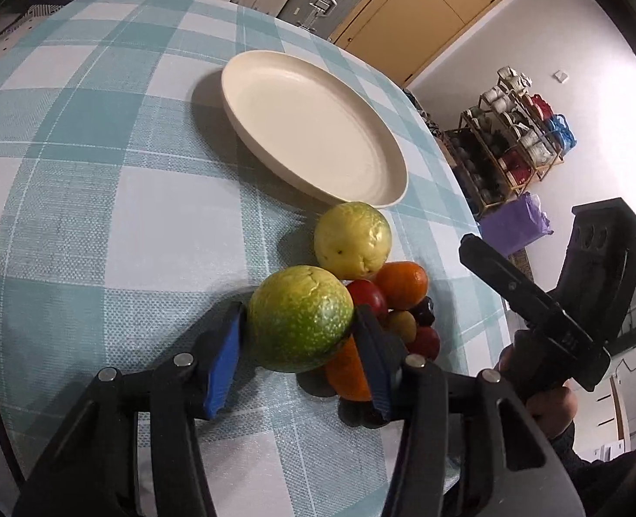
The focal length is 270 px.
Tell me the distance from the camera to the big green-yellow fruit at pixel (300, 319).
Answer:
Roughly 4.3 in.
Could you check if the yellow fruit at pixel (352, 238) is closer to the camera than 12 in? Yes or no?
Answer:
Yes.
Can you measure the red tomato at pixel (367, 295) to point (366, 52)?
Answer:
Roughly 107.2 in.
From the camera, how far is the red tomato at pixel (367, 295)?
Answer:
Roughly 6.6 in.
Determine the distance from the empty cream plate at pixel (315, 136) to the yellow fruit at pixel (352, 238).
Answer:
Roughly 5.7 in.
How far off is the empty cream plate at pixel (315, 136) from whoever took this picture?
Answer:
Roughly 9.7 in.
How do point (186, 53) and point (105, 260) compare, which is closer to the camera?
Answer:
Point (105, 260).
